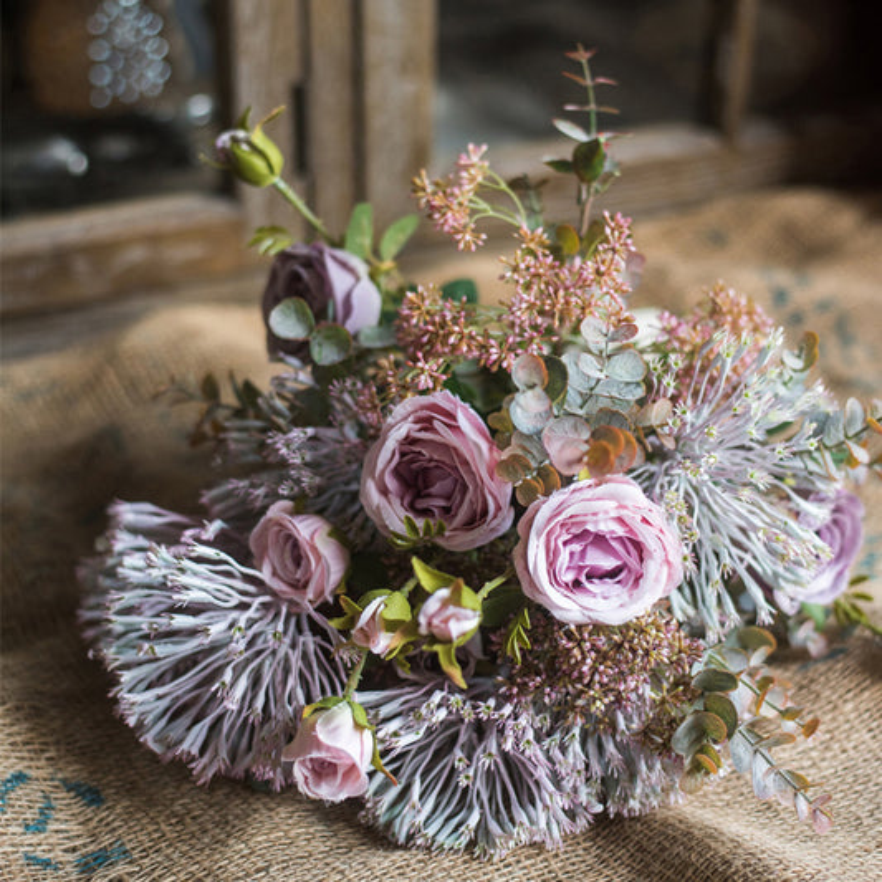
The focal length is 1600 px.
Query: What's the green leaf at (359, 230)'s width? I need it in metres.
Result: 0.012 m
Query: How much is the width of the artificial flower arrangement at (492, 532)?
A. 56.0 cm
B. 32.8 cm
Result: B
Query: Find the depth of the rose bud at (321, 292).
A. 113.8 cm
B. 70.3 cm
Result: B
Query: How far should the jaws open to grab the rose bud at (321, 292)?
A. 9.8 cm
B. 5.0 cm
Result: B
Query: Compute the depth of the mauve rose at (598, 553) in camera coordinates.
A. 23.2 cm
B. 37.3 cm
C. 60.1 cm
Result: C
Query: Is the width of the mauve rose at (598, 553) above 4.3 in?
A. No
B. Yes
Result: A
